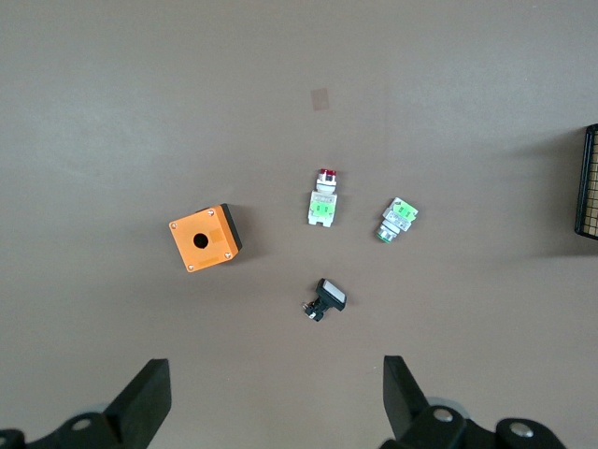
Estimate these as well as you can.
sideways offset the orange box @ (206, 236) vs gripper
12.3 centimeters left, more or less.

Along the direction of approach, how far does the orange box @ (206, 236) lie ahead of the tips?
It's 34.6 centimeters.

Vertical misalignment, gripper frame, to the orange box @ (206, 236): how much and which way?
Approximately 2.1 centimeters up.

